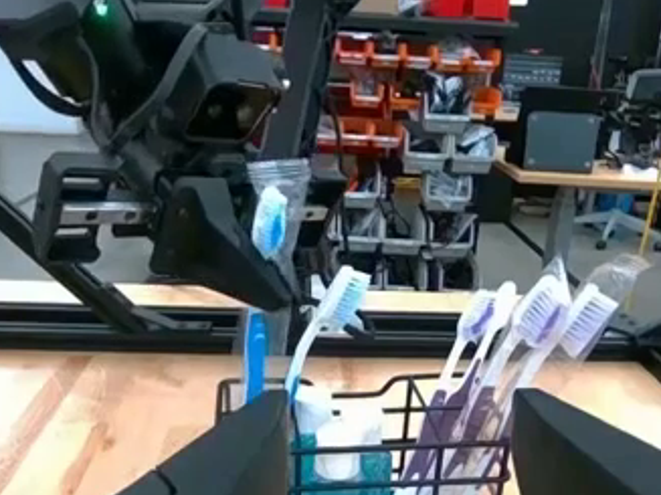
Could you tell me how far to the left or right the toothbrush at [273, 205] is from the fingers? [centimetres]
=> 4.4 centimetres left.
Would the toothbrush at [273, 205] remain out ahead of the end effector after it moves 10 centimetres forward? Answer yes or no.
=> Yes.
